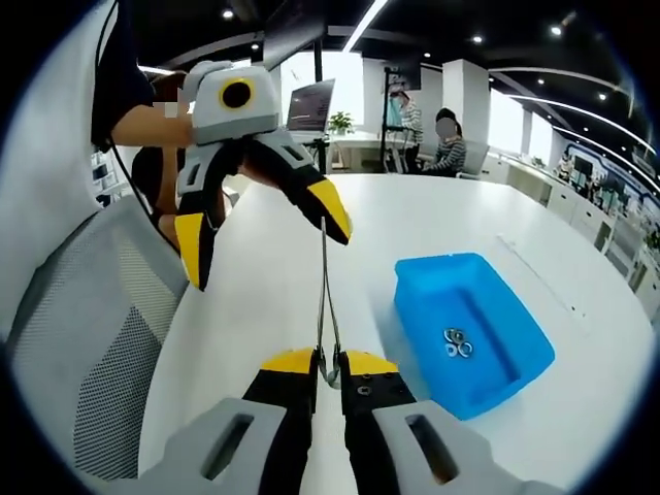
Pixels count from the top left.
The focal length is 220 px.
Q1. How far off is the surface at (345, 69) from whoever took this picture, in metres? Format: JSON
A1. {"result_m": 3.095}

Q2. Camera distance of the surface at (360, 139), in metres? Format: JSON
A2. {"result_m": 1.994}

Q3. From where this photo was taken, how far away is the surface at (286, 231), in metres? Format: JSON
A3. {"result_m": 0.384}

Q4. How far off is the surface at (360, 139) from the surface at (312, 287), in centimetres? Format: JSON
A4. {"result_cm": 211.9}

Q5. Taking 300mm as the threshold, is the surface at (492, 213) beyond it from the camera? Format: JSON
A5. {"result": true}

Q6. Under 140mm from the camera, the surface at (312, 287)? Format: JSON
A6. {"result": false}

